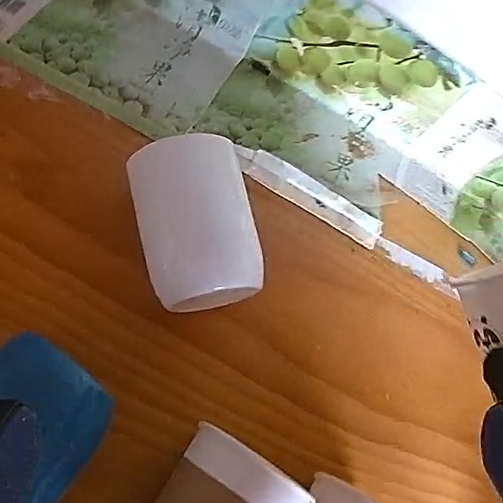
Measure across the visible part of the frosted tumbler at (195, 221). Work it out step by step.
Actual size: about 6.2 cm
Edges: (140, 235), (250, 208)
Apparent size = sqrt((250 - 140)^2 + (235 - 208)^2) = 113 px
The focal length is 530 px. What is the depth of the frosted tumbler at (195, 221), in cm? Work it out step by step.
Depth = focal length * actual size / apparent size = 530 * 6.2 / 113 = 29.1 cm
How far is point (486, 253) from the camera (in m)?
0.417
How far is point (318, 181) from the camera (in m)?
0.378
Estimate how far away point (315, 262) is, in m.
0.356
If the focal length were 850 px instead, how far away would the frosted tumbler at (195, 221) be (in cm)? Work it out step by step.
Depth = focal length * actual size / apparent size = 850 * 6.2 / 113 = 46.6 cm
